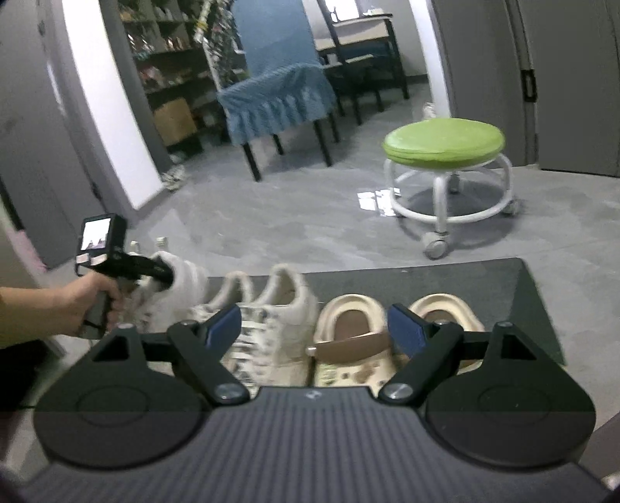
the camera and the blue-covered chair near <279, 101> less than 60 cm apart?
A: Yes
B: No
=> B
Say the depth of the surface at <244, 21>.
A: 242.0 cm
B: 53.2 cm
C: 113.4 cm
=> C
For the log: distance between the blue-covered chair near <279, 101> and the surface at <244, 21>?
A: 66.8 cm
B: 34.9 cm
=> A
